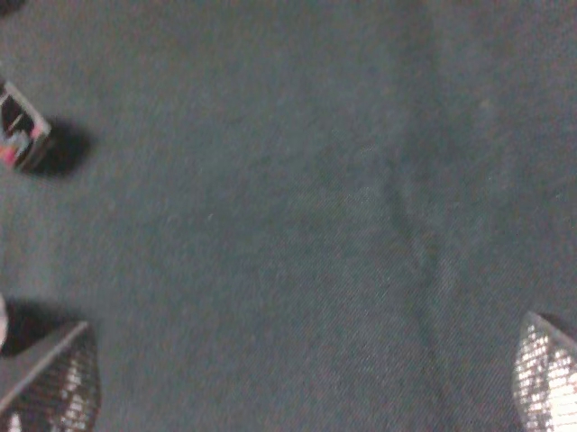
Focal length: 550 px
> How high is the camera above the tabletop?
approximately 15 inches
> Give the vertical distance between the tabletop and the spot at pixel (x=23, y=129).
approximately 1 inch
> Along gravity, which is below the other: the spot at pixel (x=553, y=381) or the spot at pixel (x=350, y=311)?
the spot at pixel (x=350, y=311)
